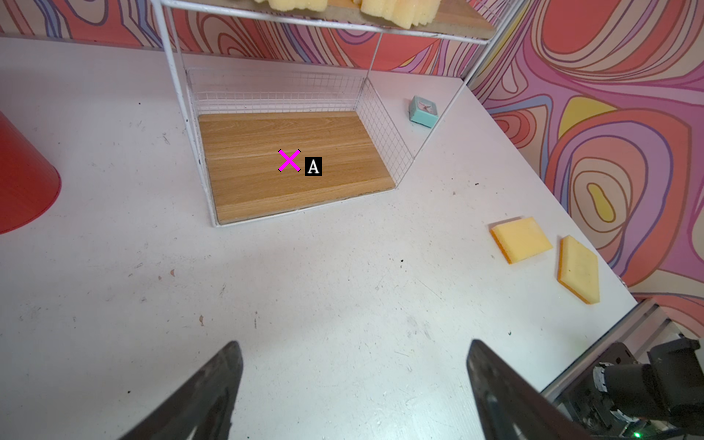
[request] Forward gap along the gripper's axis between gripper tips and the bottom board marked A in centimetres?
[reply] 33.7 cm
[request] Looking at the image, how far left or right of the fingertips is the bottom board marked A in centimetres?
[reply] left by 10.0 cm
